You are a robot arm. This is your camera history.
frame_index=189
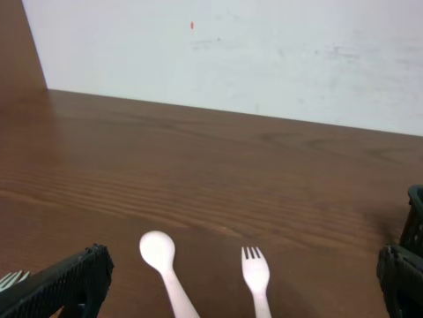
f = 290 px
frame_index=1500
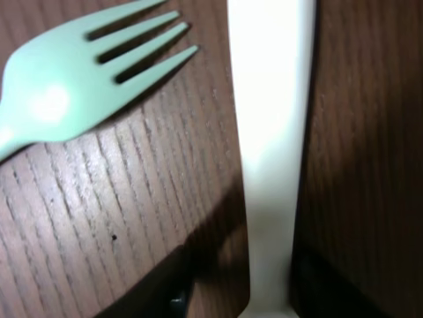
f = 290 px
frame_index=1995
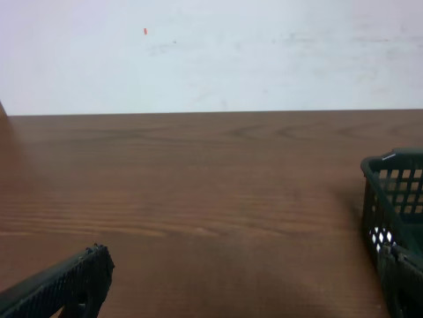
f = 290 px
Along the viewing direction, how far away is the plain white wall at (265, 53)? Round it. 53cm
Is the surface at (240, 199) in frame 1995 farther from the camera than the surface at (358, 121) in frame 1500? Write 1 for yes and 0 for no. 1
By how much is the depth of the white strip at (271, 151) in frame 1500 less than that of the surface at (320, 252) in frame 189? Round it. 22cm
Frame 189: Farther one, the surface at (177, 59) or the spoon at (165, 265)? the surface at (177, 59)
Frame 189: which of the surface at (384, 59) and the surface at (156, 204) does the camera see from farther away the surface at (384, 59)
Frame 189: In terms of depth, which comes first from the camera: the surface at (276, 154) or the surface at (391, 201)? the surface at (391, 201)
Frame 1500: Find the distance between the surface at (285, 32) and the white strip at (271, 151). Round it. 3cm
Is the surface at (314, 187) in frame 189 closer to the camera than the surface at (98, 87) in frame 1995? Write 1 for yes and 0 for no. 1
